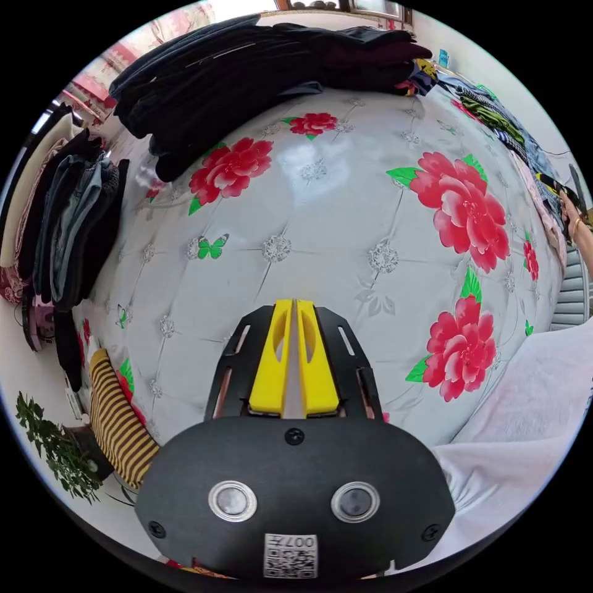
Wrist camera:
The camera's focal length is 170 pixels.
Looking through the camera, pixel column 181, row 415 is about 24 cm away.
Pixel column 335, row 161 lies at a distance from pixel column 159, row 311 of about 40 cm.
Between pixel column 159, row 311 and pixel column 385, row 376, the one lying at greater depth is pixel column 159, row 311.
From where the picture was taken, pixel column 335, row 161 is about 23 cm away.
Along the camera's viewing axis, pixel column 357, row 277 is 21 cm out.
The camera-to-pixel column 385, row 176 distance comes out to 21 cm.
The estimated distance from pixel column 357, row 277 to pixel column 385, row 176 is 17 cm.
